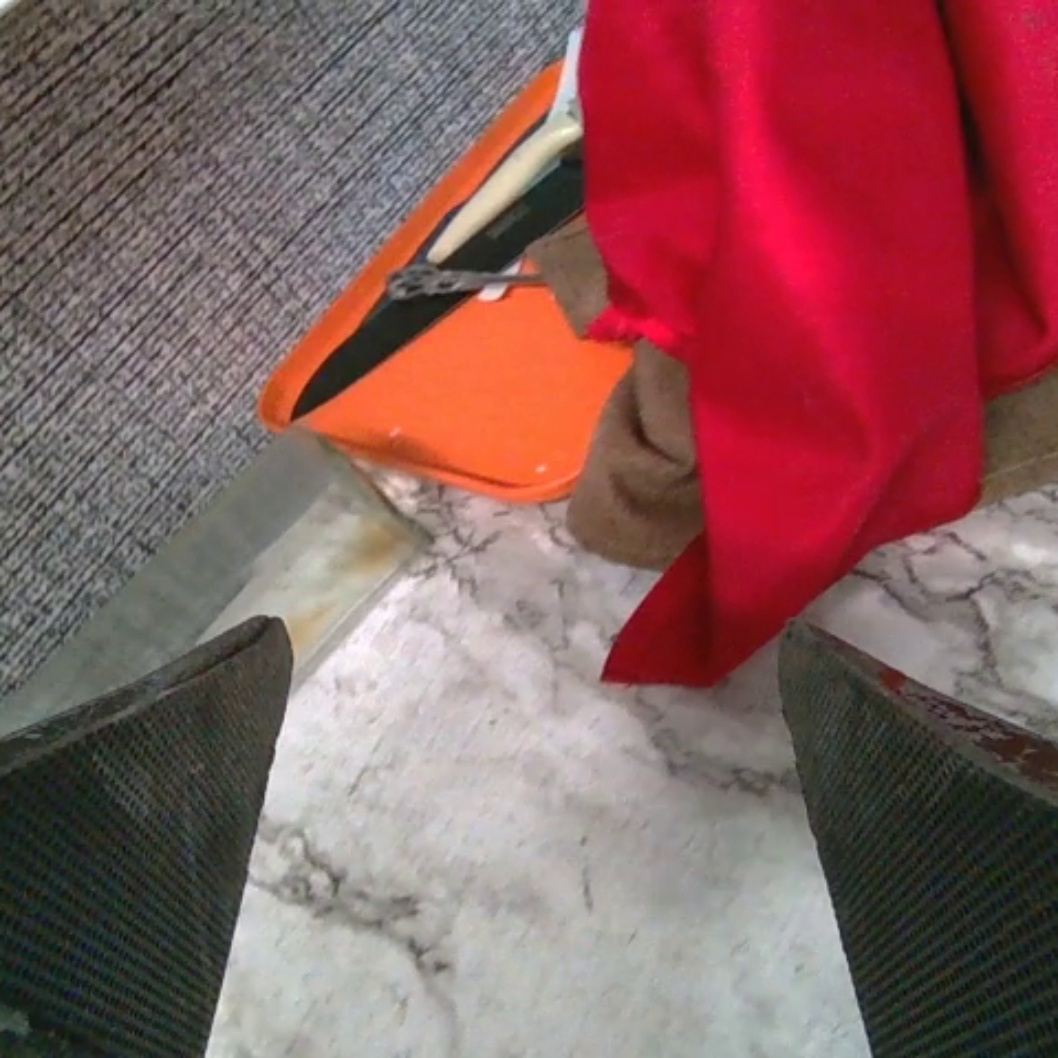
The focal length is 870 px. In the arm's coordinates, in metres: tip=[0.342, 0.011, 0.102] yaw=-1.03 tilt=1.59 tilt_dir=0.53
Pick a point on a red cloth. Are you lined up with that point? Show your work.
Red cloth: pixel (865, 208)
Where the gripper would land if it went straight down: (677, 838)
Gap right in the image ≈ 0.085 m
Gap up in the image ≈ 0.101 m
Image right, in the arm's axes = (cos(yaw), sin(yaw)) = (cos(-1.03), sin(-1.03)) = (0.515, -0.857)
Image up, in the arm's axes = (-sin(yaw), cos(yaw)) = (0.857, 0.515)
Move = gap right · image right + gap up · image up = 0.085 · (0.515, -0.857) + 0.101 · (0.857, 0.515) = (0.130, -0.021) m
Goal = tip + move = (0.342, 0.011) + (0.130, -0.021) = (0.472, -0.010) m
Length of the move = √(0.130² + (-0.021)²) = 0.132 m
Lined up (within 0.02 m)? 0.132 ≥ 0.02, so no
